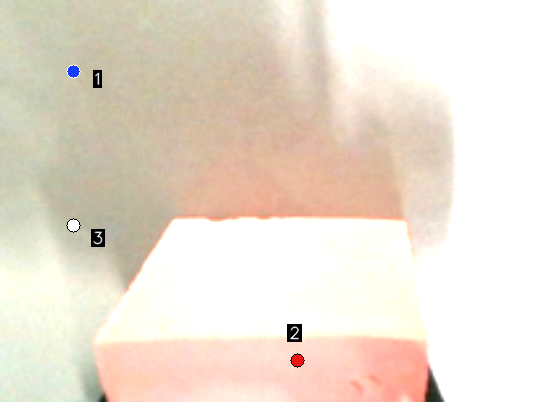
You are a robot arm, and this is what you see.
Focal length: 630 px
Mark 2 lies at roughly 11.2 centimeters from the camera.
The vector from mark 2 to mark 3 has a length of 9.1 centimeters.
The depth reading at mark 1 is 16.2 centimeters.
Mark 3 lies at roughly 17.8 centimeters from the camera.
